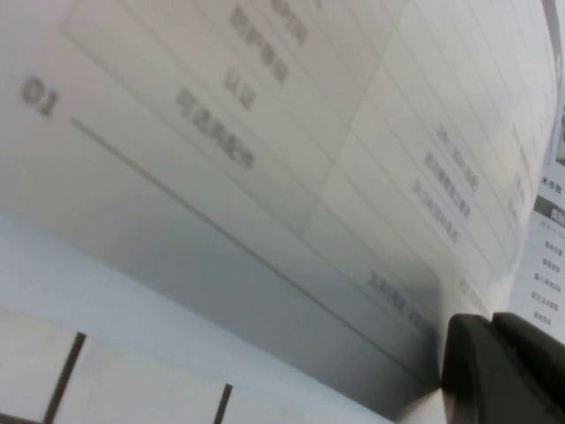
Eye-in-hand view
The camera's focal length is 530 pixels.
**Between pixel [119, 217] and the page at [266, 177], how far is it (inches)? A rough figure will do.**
About 1 in apart.

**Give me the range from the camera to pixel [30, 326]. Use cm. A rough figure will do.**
16 cm or so.

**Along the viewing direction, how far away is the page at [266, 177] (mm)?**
Around 98 mm.

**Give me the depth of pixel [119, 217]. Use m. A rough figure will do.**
Close to 0.08 m.

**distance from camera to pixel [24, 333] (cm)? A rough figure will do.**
Roughly 15 cm from the viewpoint.

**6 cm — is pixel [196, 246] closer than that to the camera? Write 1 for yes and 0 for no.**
0

